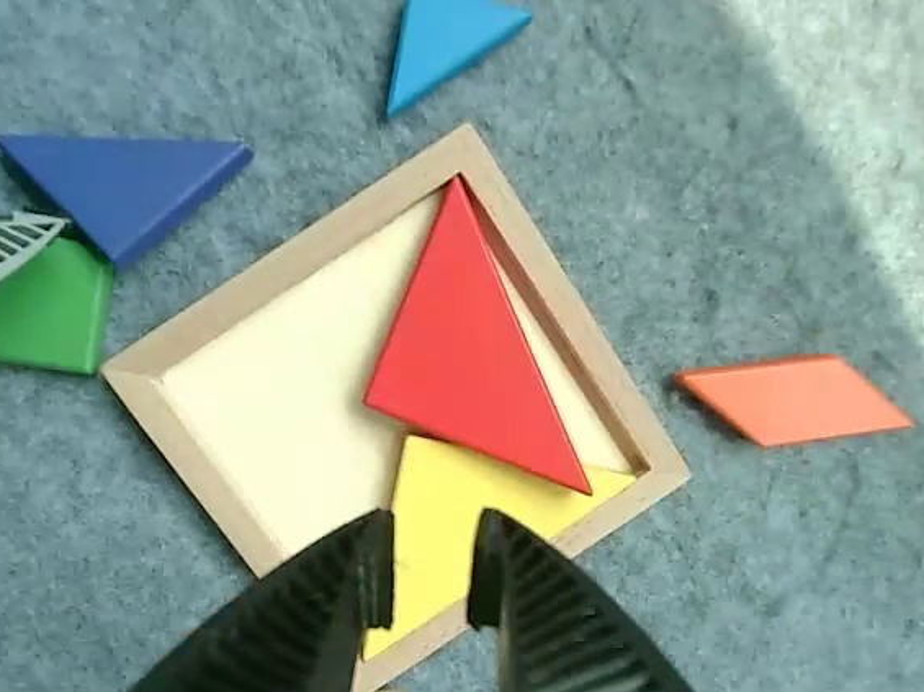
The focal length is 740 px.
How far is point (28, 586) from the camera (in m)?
0.211
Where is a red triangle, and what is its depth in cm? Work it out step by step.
Location: (457, 375)
Edges: (365, 402), (523, 335)
Size in the image = √((523 − 365)² + (402 − 335)²) = 172 px
True size ≈ 4.8 cm
Distance from the camera = focal length × true size / size in the image = 740 × 4.8 / 172 = 20.7 cm
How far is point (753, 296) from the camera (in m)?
0.222
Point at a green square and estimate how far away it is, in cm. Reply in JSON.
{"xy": [43, 318], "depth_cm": 19.6}
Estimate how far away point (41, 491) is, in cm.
20.8
